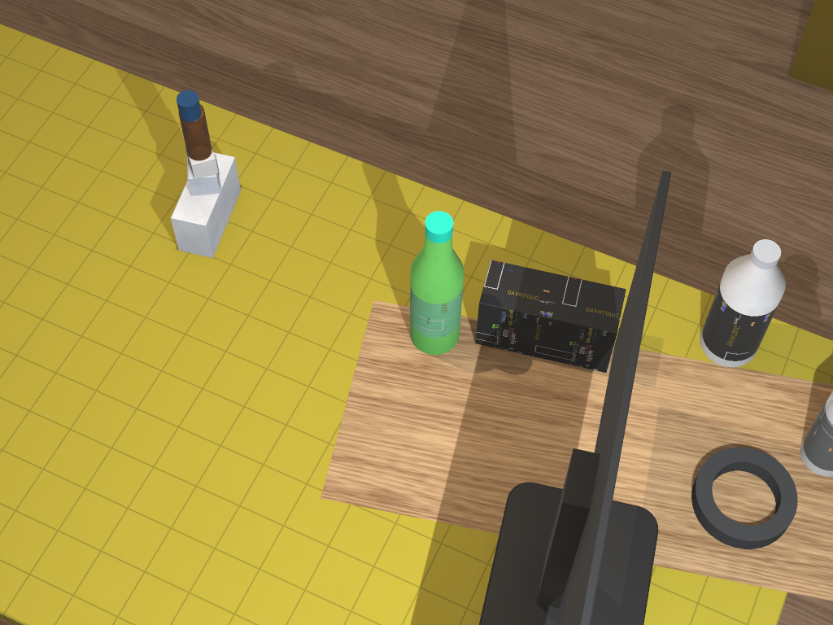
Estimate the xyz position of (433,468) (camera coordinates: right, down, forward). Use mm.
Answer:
(19, 177, 1502)

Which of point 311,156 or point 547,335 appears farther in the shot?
point 311,156

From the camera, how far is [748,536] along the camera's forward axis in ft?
4.71

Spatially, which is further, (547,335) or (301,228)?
(301,228)

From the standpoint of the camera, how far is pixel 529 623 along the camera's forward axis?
4.589 ft

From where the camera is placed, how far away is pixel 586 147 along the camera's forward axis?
8.787 ft

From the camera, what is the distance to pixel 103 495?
4.861 ft

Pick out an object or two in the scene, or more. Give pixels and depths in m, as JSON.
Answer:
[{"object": "cylinder", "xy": [197, 137], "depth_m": 1.521}, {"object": "box", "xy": [549, 316], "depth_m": 1.500}]

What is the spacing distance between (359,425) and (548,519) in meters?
0.24

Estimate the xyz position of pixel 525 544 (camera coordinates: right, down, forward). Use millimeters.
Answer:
(119, 254, 1445)

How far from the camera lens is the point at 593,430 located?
1529 millimetres

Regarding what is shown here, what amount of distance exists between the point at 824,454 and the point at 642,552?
0.23 meters

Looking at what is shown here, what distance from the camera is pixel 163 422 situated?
1530mm

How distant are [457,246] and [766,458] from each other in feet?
1.50

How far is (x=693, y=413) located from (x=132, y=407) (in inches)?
25.80

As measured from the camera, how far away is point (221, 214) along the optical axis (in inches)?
64.68

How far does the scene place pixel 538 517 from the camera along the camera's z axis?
1462 mm

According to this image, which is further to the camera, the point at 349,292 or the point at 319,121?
the point at 319,121
